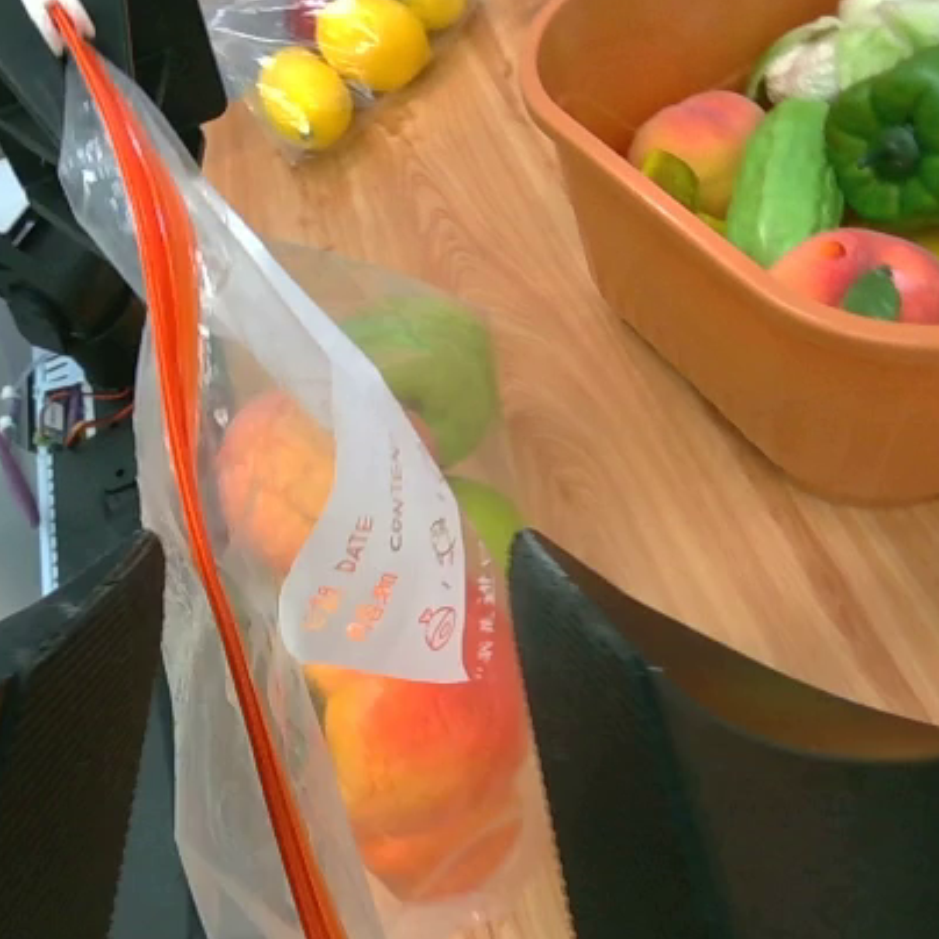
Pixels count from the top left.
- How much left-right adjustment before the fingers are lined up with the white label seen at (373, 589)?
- Right by 6 millimeters
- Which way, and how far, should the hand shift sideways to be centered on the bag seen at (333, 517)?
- Left by 1 millimeter
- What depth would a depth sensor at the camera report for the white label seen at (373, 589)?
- 158 millimeters
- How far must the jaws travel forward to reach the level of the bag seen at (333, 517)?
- 7 millimeters
